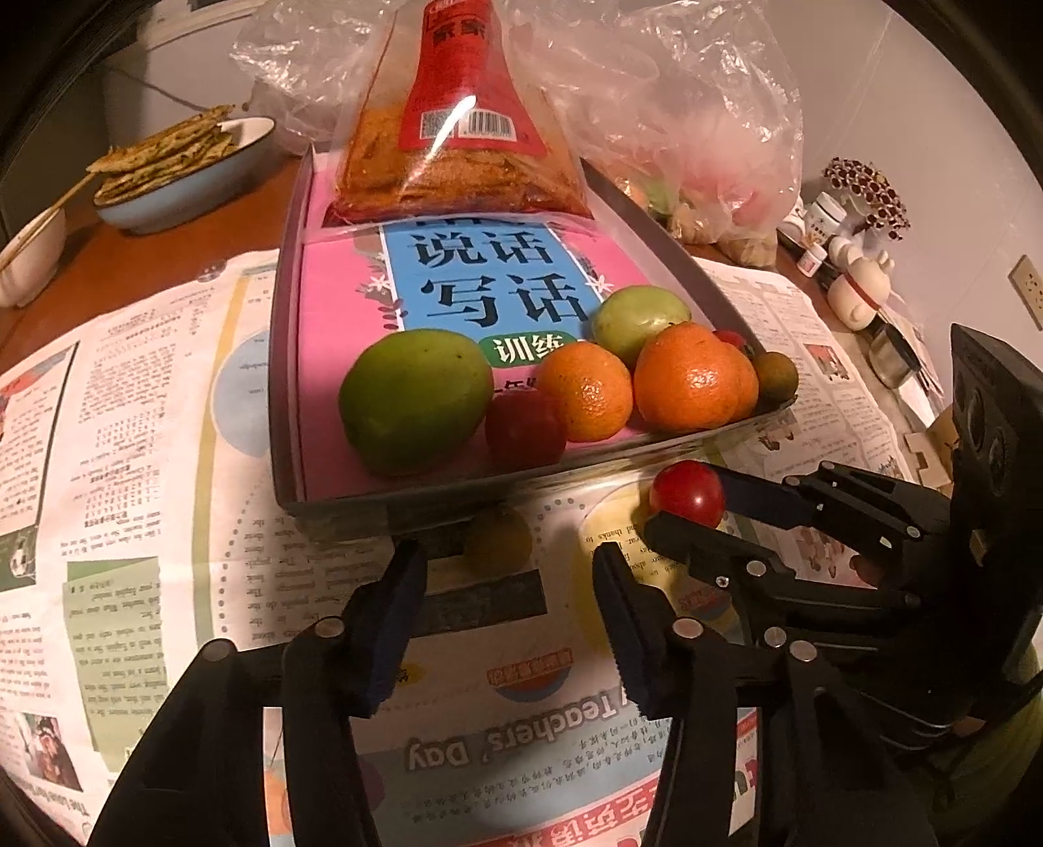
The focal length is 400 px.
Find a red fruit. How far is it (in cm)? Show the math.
Pixel: (523, 425)
Edges: (485, 435), (562, 422)
Size in the image = sqrt((562 - 485)**2 + (435 - 422)**2) = 78 px
Physical size ~ 2.6 cm
Distance from the camera = focal length * physical size / size in the image = 400 * 2.6 / 78 = 13.3 cm
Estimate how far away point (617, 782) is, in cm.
10.3
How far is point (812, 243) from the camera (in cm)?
40.7
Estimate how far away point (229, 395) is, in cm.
14.4
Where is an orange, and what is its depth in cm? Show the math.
Pixel: (588, 384)
Edges: (562, 346), (615, 433)
Size in the image = sqrt((615 - 562)**2 + (433 - 346)**2) = 102 px
Physical size ~ 3.8 cm
Distance from the camera = focal length * physical size / size in the image = 400 * 3.8 / 102 = 14.9 cm
